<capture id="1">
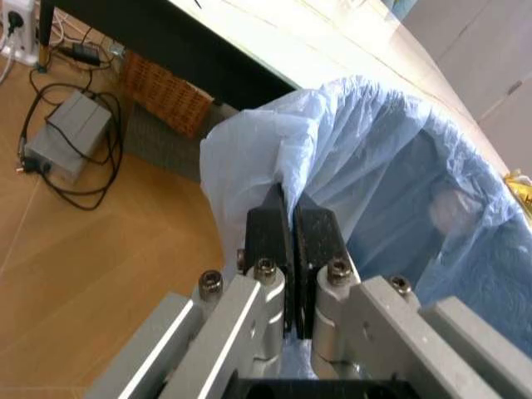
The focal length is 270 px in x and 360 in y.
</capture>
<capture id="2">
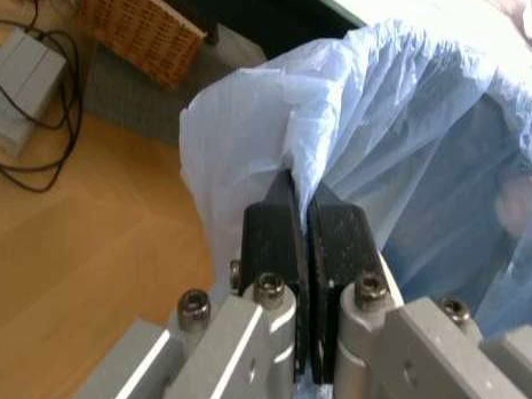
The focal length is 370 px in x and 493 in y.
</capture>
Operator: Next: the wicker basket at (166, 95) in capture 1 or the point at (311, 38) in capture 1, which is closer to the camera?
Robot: point at (311, 38) in capture 1
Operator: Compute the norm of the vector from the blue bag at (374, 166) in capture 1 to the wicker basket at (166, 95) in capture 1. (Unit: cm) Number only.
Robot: 88.4
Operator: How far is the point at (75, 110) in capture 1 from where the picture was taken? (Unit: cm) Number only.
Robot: 89.7
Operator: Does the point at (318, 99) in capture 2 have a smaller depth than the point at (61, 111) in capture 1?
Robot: Yes
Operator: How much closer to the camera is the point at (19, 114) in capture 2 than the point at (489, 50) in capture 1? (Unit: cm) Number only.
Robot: 45.9
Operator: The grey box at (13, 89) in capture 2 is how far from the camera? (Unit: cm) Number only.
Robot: 85.4
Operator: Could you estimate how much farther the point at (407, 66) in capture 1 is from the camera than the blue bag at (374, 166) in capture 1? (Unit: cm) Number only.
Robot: 35.8
